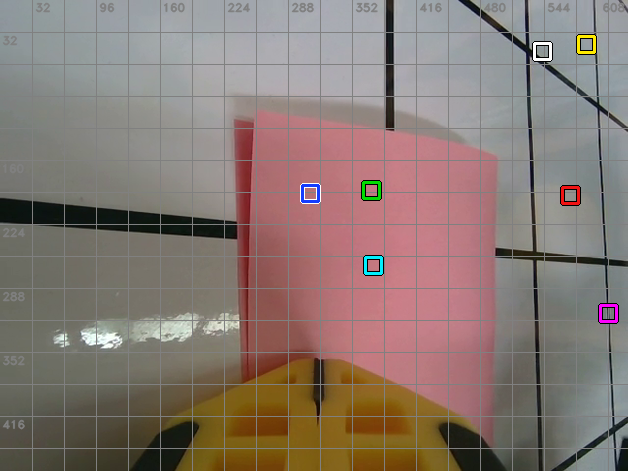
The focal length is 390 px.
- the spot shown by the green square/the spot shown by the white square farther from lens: the spot shown by the white square
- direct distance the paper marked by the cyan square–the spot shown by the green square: 2.0 cm
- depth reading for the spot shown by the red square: 21.1 cm
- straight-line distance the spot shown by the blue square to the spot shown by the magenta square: 23.8 cm
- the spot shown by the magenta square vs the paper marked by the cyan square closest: the paper marked by the cyan square
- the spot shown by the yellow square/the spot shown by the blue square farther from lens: the spot shown by the yellow square
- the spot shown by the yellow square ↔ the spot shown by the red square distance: 10.6 cm
